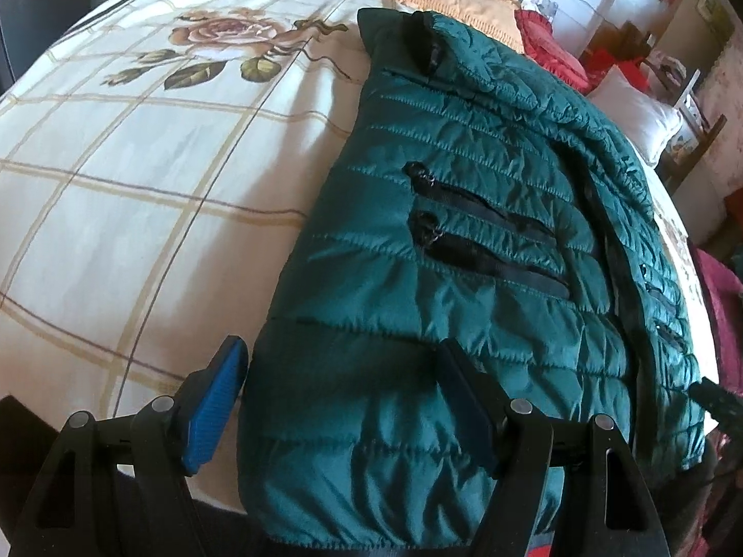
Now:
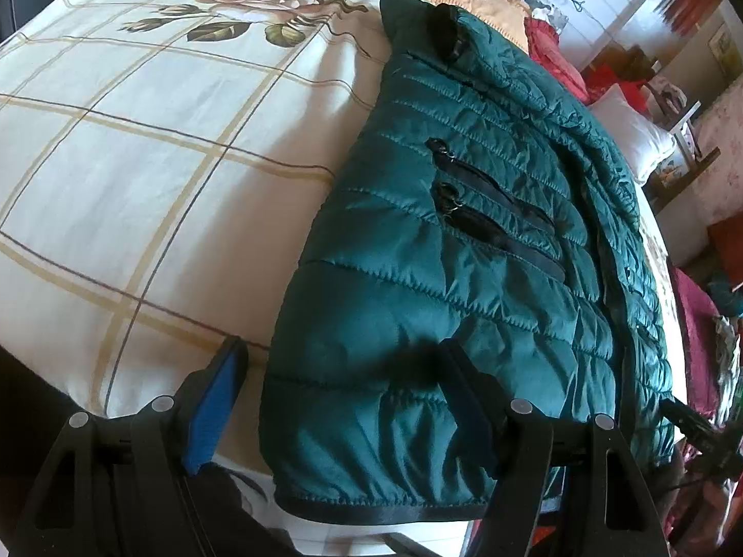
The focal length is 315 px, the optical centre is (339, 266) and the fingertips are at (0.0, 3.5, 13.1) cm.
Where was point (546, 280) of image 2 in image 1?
[543, 302]
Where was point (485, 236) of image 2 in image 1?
[470, 265]
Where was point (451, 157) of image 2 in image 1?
[431, 181]
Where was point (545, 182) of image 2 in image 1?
[543, 188]
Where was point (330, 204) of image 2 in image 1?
[296, 253]
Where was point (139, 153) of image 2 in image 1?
[122, 214]
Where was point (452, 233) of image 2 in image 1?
[432, 267]
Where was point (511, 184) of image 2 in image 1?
[504, 197]
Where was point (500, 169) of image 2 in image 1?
[491, 183]
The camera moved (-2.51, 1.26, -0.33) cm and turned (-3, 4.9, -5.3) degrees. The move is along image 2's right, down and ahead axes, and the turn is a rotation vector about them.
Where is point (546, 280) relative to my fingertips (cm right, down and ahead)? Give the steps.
Same point in image 1: (543, 302)
Lens distortion: too large to triangulate
Depth by eye ≈ 14.9 cm
Right of the camera ≈ 11.6 cm
Down from the camera ≈ 0.8 cm
Offset = (right, down, depth) - fingertips = (11.6, 0.8, 14.9) - (0.0, 3.5, 13.1) = (11.6, -2.7, 1.8) cm
Would closing now pinch that exact spot? no
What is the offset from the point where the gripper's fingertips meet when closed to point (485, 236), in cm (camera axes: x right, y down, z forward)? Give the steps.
Same point in image 1: (470, 265)
Lens distortion: too large to triangulate
Depth by eye ≈ 15.3 cm
Right of the camera ≈ 7.7 cm
Down from the camera ≈ -1.6 cm
Offset = (right, down, depth) - fingertips = (7.7, -1.6, 15.3) - (0.0, 3.5, 13.1) = (7.7, -5.1, 2.2) cm
Would closing now pinch that exact spot? no
